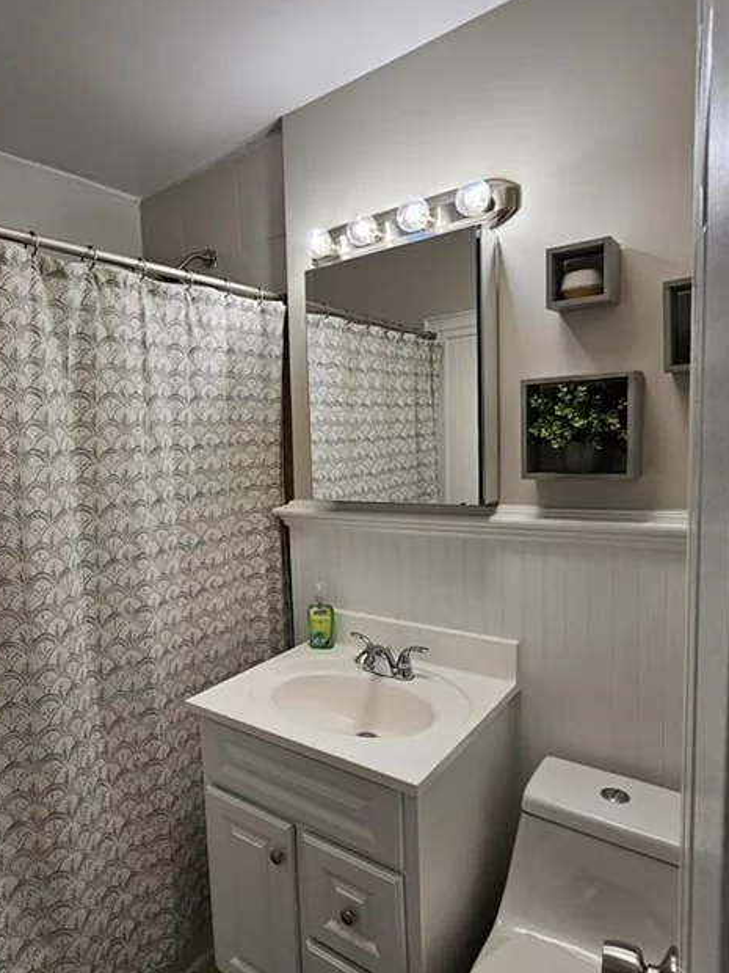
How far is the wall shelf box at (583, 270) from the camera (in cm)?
130.5
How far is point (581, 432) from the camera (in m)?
1.323
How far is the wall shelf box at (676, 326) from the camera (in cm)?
122.9
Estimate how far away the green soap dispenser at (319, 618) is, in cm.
183.3
